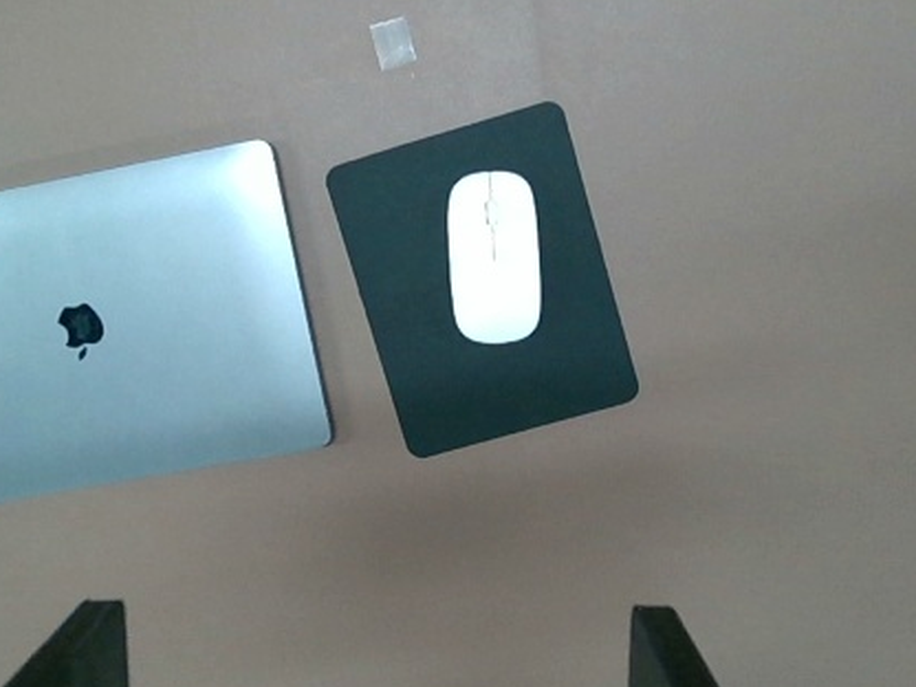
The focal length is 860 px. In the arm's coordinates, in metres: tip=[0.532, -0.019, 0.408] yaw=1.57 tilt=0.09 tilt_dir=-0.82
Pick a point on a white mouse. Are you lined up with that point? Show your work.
White mouse: pixel (494, 227)
Where the gripper would land: (460, 302)
Error right in the image ~ 0.023 m
Error up in the image ~ 0.049 m
Image right, in the arm's axes = (cos(yaw), sin(yaw)) = (cos(1.57), sin(1.57)) = (0.001, 1.000)
Image up, in the arm's axes = (-sin(yaw), cos(yaw)) = (-1.000, 0.001)
Move = error right * image right + error up * image up = 0.023 * (0.001, 1.000) + 0.049 * (-1.000, 0.001) = (-0.049, 0.023) m
New position = tip + move = (0.532, -0.019) + (-0.049, 0.023) = (0.483, 0.004) m
Distance to move = sqrt((-0.049)**2 + 0.023**2) = 0.054 m
Lined up (within 0.02 m)? 0.054 >= 0.02, so no
